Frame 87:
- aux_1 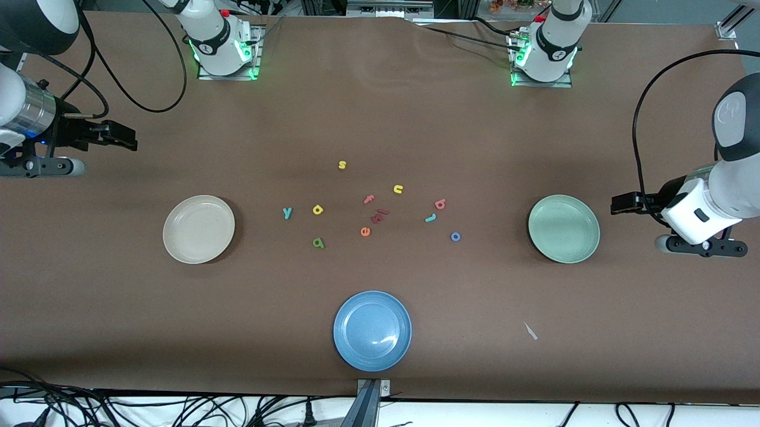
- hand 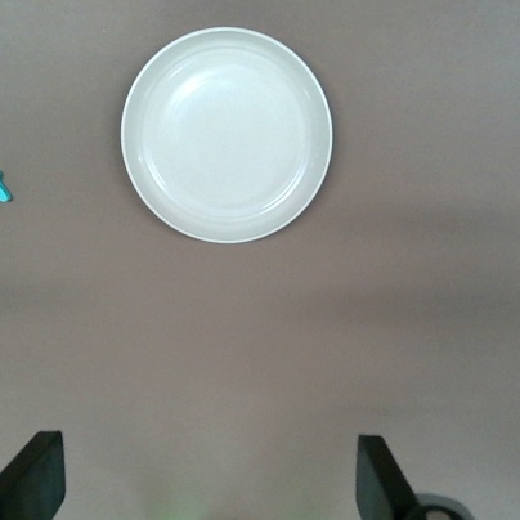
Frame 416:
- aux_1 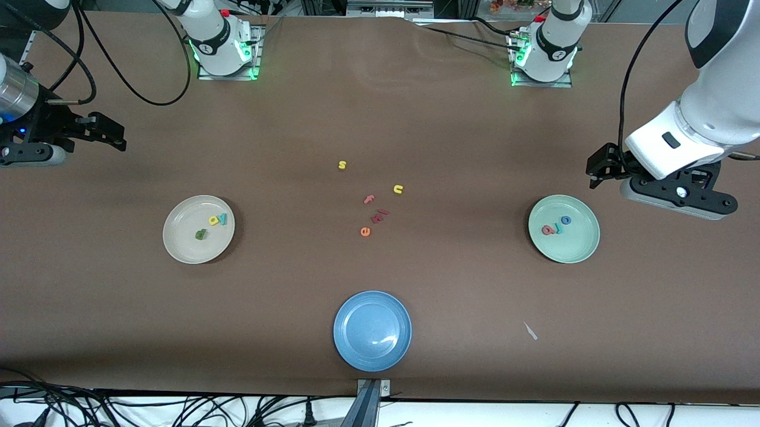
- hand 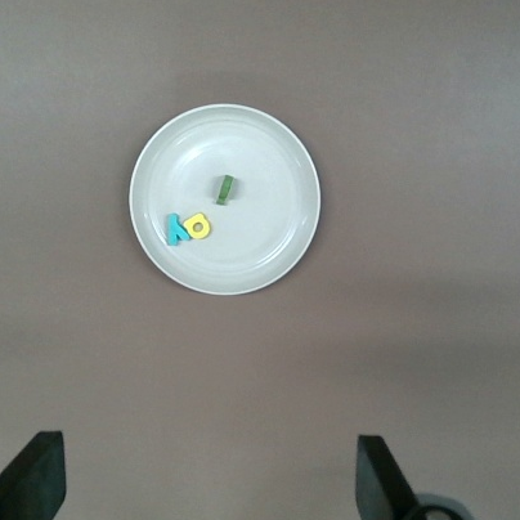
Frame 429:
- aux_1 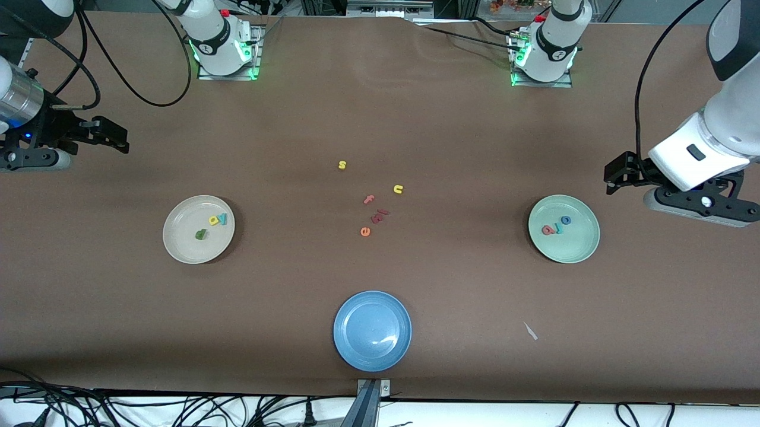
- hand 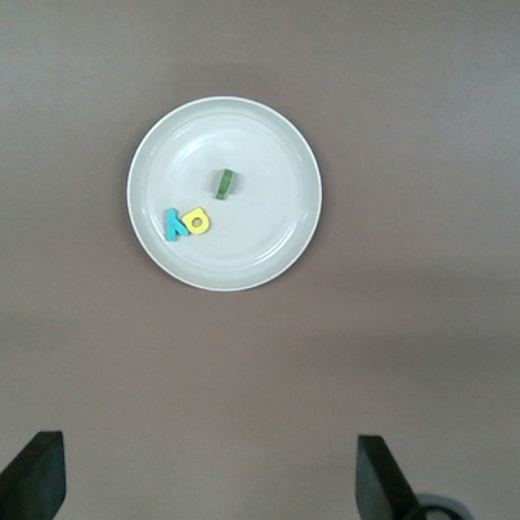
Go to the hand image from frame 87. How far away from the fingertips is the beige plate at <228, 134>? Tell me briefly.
Estimated at 37.2 cm.

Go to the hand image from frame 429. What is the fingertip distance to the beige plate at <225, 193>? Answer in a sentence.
I estimate 38.5 cm.

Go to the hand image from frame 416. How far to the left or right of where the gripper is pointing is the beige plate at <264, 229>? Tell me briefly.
About 3.3 cm to the right.

